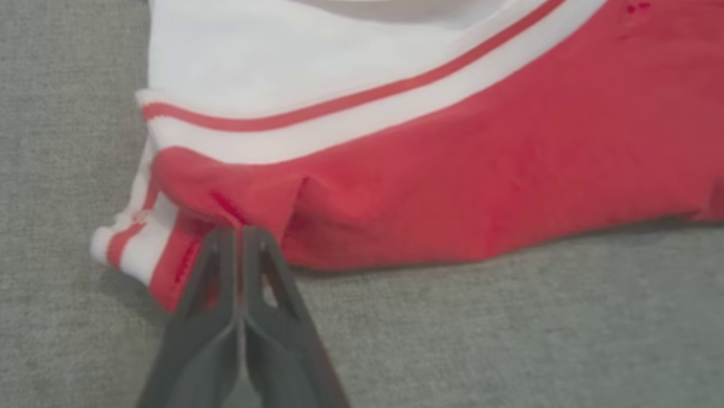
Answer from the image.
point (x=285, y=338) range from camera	0.076 meters
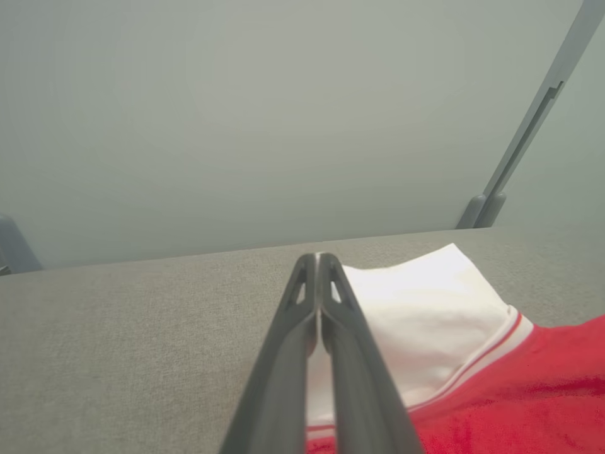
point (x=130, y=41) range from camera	0.365 meters
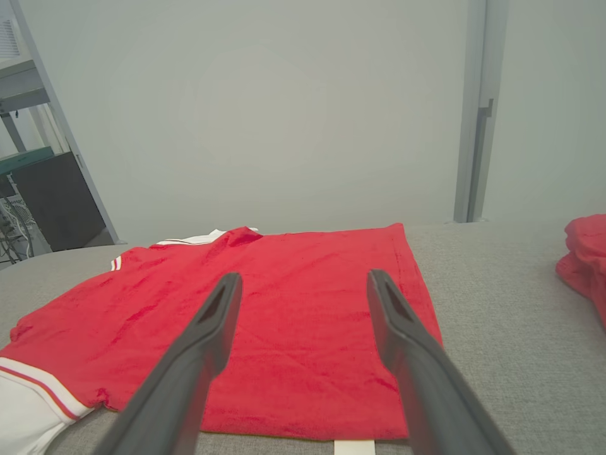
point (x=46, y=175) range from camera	1.199 meters
